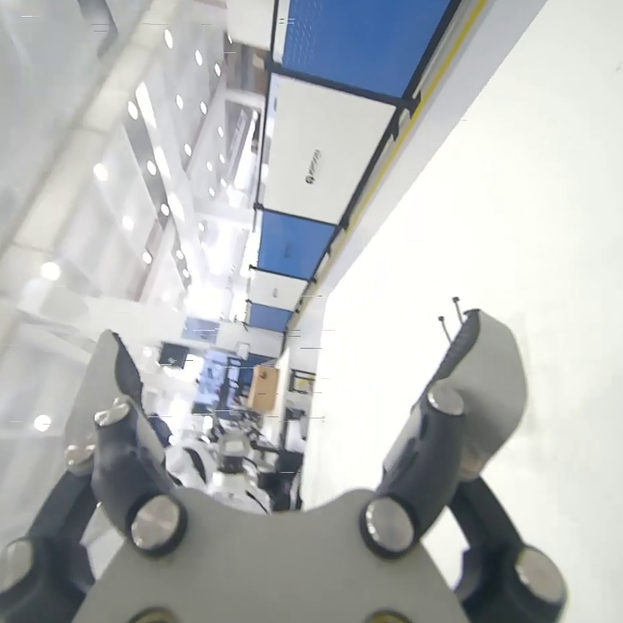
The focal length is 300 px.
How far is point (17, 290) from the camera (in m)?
3.000
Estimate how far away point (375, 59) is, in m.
1.841
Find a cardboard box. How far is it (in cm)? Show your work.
Pixel: (265, 377)
Edges: (259, 412), (268, 366)
Span in pixels = √((268 - 259)² + (412 - 366)²) = 47 px
Real span ≈ 32.2 cm
Distance = focal length · real span / span in pixels = 300 · 32.2 / 47 = 205.5 cm
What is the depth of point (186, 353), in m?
5.025
